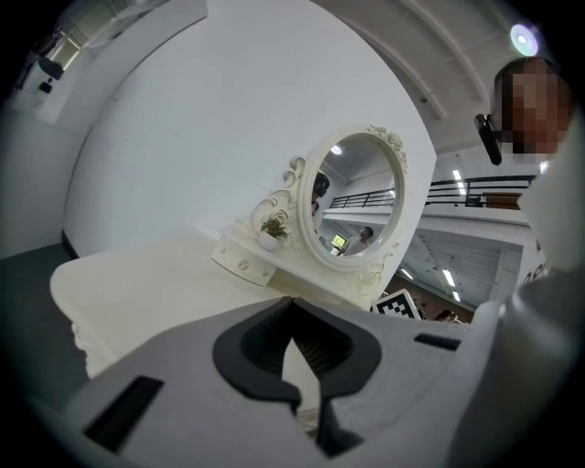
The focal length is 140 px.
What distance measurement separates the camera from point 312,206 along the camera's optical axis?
1.677 feet

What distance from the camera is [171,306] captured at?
146mm

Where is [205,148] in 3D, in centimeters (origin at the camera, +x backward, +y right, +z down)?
(-41.3, -31.8, -30.7)

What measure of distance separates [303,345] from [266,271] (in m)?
0.293

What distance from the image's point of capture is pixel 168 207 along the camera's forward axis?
41.2cm

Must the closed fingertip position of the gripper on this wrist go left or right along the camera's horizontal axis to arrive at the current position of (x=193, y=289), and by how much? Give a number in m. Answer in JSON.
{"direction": "left", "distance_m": 0.185}

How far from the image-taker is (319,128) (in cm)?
47.3

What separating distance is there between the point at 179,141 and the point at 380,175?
915 millimetres

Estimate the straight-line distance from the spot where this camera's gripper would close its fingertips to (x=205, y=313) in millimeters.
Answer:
178

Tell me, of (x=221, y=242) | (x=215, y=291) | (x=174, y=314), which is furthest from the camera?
(x=221, y=242)

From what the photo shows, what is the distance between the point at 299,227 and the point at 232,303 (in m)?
0.324

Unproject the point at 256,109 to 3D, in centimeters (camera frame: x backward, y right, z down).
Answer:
(-42.1, -13.7, -47.6)

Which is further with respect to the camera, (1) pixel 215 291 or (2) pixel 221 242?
(2) pixel 221 242

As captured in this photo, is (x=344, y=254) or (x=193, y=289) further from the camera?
(x=344, y=254)

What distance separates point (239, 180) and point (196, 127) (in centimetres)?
29.2

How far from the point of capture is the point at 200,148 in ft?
1.343

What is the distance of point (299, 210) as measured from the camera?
0.474 m

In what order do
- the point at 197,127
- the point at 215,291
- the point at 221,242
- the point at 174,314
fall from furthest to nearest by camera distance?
the point at 197,127 → the point at 221,242 → the point at 215,291 → the point at 174,314

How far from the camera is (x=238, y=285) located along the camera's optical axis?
31.1 centimetres

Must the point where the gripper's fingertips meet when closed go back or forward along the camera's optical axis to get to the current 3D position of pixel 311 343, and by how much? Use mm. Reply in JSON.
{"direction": "back", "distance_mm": 31}

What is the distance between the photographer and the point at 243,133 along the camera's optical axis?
432mm

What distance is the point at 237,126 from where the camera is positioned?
422mm

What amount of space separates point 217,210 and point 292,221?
277mm

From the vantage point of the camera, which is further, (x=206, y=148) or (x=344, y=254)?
(x=344, y=254)

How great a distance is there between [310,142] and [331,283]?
58.4cm

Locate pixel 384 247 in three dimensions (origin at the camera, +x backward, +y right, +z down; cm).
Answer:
(-57.5, 43.5, 7.3)

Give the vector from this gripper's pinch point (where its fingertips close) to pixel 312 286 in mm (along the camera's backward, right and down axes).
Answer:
(-426, 75, 170)
